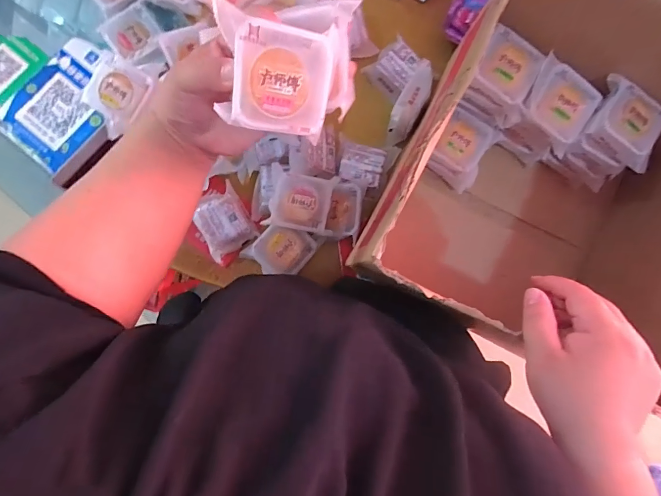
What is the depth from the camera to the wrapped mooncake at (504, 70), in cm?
41.8
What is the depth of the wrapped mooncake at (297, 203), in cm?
47.3
